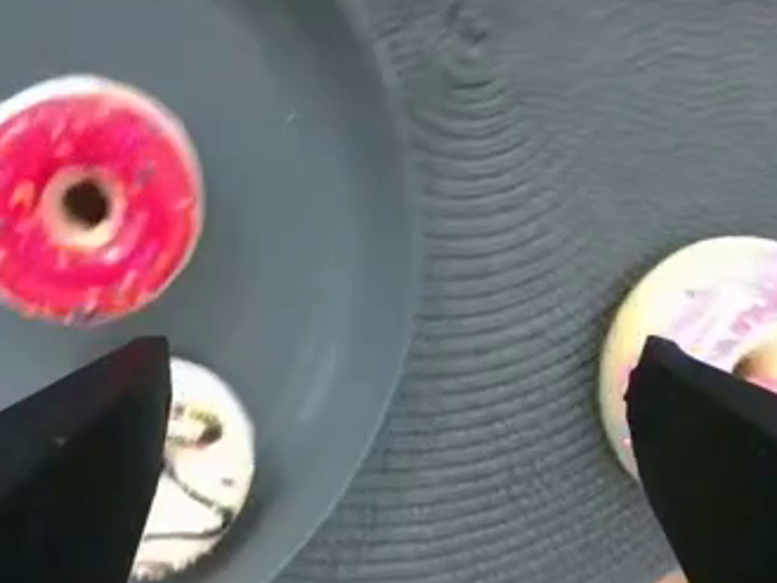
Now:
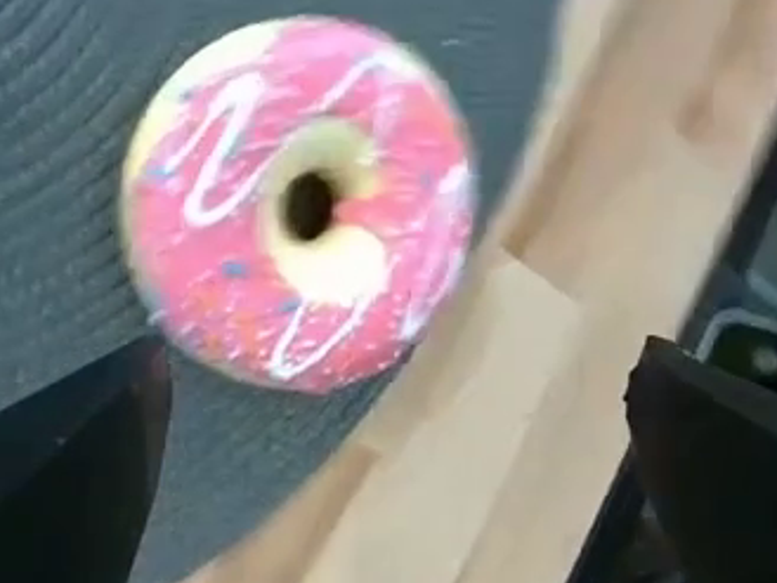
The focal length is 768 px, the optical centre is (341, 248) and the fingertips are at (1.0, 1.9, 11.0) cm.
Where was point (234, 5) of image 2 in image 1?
[695, 225]
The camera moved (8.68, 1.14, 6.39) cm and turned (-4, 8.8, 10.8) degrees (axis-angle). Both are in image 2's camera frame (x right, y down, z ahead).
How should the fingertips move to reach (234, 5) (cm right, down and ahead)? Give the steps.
Same point in image 1: (695, 225)
Lens distortion: small
Corrected for the turn = (695, 225) rotated by (4, -8.8, -10.8) degrees = (548, 122)
Shift in x = 548 - 234 = 314 px
Pixels from centre = 548 - 341 = 207 px
Depth = (focal length * move right - pixels from centre * move ahead) / shift = (768 * 8.68 - 207 * 6.39) / 314 = (6666.24 - 1322.73) / 314 = 5343.51 / 314 = 17.0 cm
Right of the camera = (x - centre x) * depth / focal length = (234 - 341) * 17.0 / 768 = -2.4 cm
Down from the camera = (y - centre y) * depth / focal length = (5 - 248) * 17.0 / 768 = -5.4 cm
From the fingertips = (right, down, depth) - fingertips = (-2.4, -5.4, 17.0) - (1.0, 1.9, 11.0) = (-3.4, -7.3, 6.0) cm
Between the fingers? no
